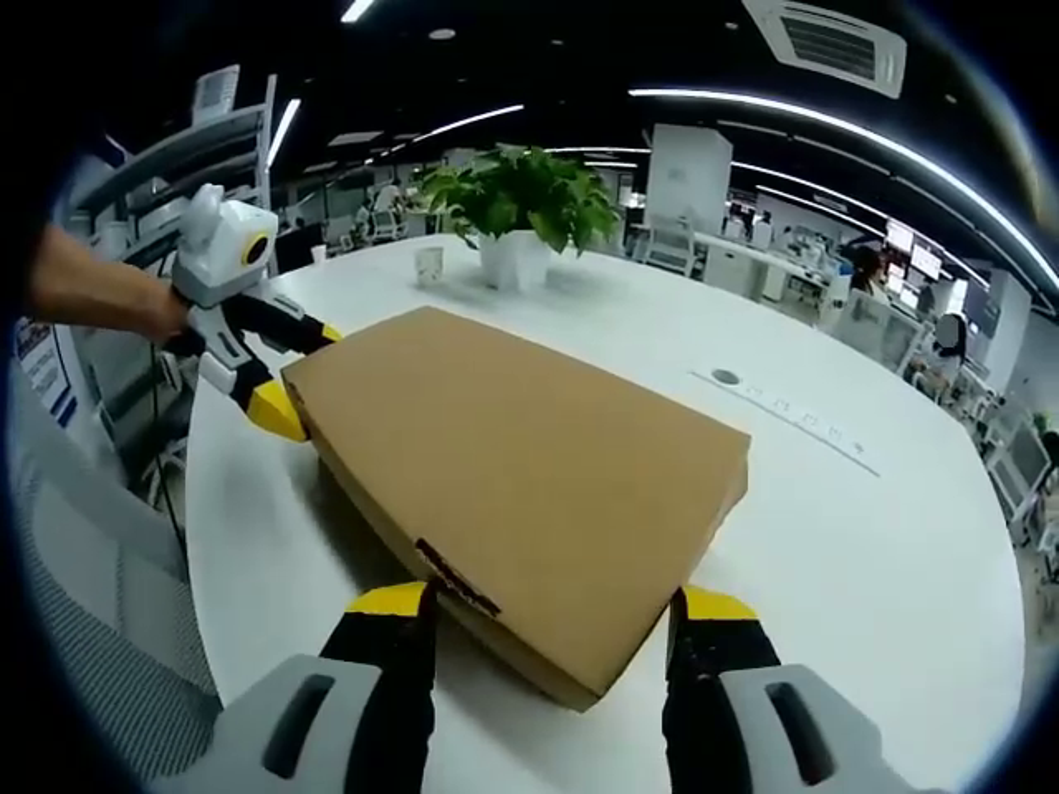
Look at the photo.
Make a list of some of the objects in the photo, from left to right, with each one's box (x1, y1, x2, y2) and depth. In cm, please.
- gray mesh chair: [367, 210, 407, 245]; 426.9 cm
- small cup: [415, 246, 443, 286]; 66.2 cm
- green potted plant: [420, 147, 619, 291]; 49.2 cm
- gray mesh chair: [642, 225, 695, 278]; 278.5 cm
- white cabinet: [703, 246, 764, 301]; 245.1 cm

